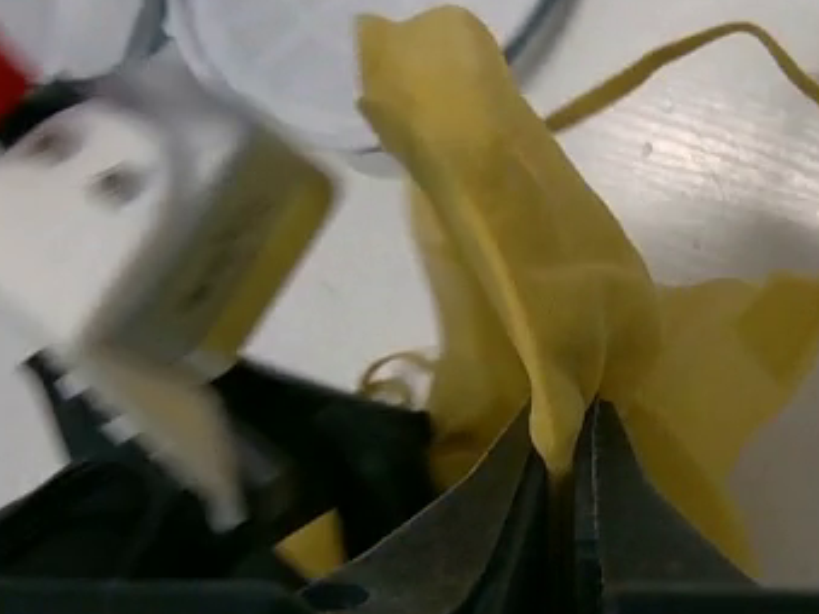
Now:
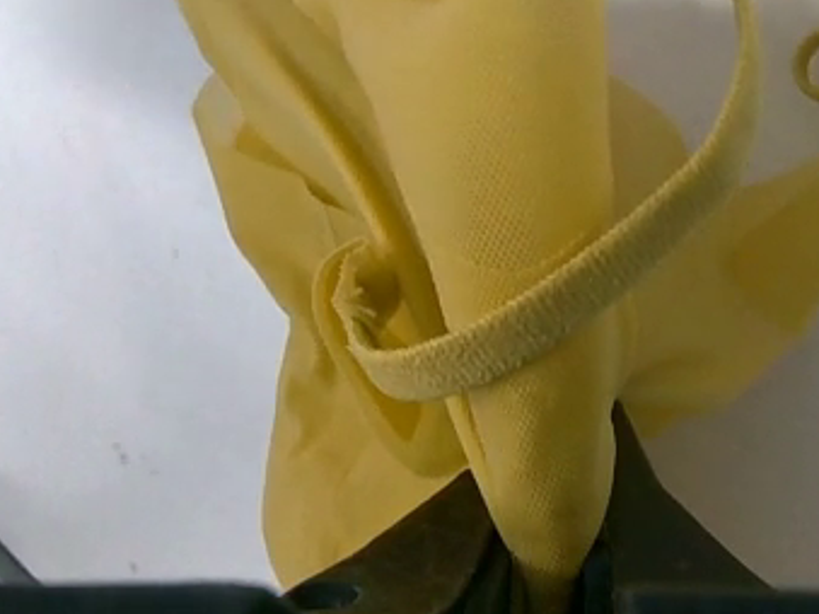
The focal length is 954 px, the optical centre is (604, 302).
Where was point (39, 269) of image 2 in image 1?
hidden
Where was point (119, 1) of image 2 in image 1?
hidden
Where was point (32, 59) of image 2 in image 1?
hidden
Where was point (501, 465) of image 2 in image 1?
moved
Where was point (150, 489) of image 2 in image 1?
out of view
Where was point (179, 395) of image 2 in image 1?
hidden
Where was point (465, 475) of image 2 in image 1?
on the gripper
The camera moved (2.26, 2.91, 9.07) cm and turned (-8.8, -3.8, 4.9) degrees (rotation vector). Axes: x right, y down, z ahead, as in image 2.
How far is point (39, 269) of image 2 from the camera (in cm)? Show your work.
Match in image 1: hidden, so can't triangulate
Estimated depth ≈ 35.0 cm
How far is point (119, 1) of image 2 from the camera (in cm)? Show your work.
Match in image 1: hidden, so can't triangulate
Estimated depth ≈ 29.8 cm
